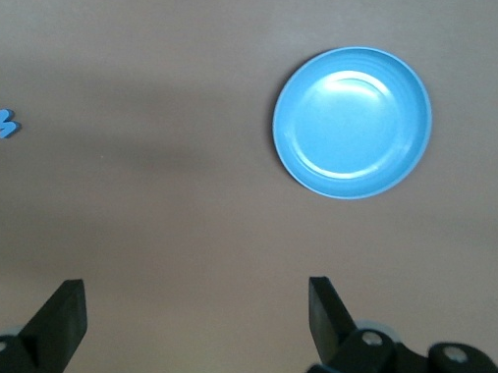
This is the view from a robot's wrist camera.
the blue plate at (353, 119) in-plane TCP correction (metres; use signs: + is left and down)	-0.18, -0.05
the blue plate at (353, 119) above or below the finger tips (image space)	above
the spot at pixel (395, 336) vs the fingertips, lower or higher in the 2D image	lower
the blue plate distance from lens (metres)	0.50
